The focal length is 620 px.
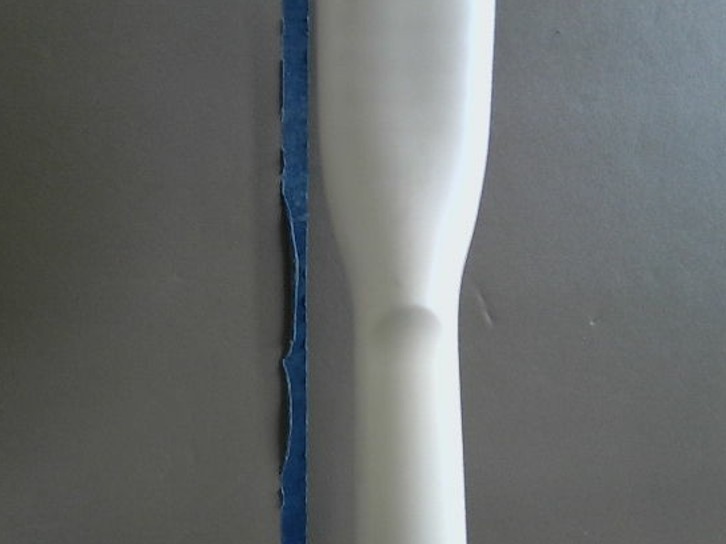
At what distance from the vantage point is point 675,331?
263 mm

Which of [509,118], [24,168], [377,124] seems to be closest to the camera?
[377,124]

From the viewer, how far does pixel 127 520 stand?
23.6 centimetres

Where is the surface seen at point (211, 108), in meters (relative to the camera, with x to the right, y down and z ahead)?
(-0.056, -0.060, 0.226)

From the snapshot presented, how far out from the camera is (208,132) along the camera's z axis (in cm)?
22.7

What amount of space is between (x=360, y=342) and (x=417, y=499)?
0.101 feet

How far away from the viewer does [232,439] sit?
23.9 centimetres

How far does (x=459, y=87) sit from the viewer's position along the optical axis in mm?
126

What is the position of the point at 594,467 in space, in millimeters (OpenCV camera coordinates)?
(98, 83, 263)

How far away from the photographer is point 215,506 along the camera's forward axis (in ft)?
0.789

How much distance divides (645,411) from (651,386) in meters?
0.011

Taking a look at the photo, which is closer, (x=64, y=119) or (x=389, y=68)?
(x=389, y=68)

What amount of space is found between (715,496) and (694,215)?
124 mm

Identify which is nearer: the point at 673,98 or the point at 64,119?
the point at 64,119

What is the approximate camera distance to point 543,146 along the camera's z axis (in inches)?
9.71

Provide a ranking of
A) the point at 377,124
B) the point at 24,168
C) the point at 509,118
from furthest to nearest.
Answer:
the point at 509,118, the point at 24,168, the point at 377,124

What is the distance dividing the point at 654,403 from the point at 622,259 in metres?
0.064

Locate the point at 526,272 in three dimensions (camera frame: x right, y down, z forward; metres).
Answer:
(0.066, 0.000, 0.251)

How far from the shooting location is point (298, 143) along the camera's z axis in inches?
9.14

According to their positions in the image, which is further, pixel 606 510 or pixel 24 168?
pixel 606 510

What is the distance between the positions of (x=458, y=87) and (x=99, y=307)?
163mm

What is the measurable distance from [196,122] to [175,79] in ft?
0.055

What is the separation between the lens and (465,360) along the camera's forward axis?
250mm
